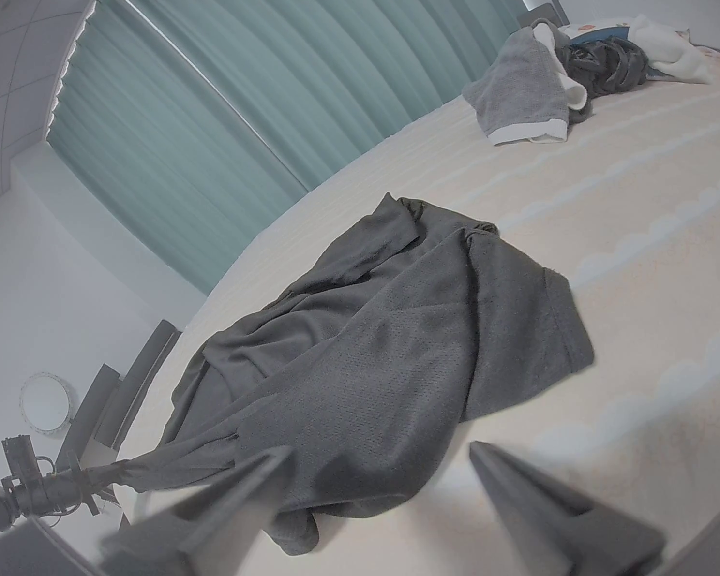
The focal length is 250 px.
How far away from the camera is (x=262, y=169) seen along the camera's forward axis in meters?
1.576

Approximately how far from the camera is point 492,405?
3.77 inches

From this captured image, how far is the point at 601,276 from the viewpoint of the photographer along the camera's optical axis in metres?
0.100

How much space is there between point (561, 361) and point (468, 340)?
45 mm

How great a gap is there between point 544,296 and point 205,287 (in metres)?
2.827

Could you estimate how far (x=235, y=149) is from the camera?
1491 mm

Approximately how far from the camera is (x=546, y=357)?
3.71 inches

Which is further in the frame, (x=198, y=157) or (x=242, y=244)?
(x=242, y=244)

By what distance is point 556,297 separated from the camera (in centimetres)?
10.5

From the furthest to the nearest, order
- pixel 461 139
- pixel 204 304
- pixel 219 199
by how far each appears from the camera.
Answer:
pixel 219 199 > pixel 204 304 > pixel 461 139

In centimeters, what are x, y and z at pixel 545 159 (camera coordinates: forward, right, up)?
(20.2, 18.2, 13.5)

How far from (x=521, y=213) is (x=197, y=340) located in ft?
2.445

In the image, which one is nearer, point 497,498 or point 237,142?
point 497,498

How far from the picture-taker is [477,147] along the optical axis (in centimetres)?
32.2

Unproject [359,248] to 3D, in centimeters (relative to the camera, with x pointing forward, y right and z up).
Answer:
(25.3, 0.0, 4.0)

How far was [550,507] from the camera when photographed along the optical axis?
3.8 centimetres

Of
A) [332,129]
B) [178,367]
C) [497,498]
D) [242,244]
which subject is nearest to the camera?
[497,498]

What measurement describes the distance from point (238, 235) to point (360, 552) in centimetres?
218.8

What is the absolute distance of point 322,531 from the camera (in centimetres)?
9.4

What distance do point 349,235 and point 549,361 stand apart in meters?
0.230

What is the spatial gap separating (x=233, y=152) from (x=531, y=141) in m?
1.795

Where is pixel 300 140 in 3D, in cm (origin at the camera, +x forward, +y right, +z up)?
(144.6, -37.3, 92.1)
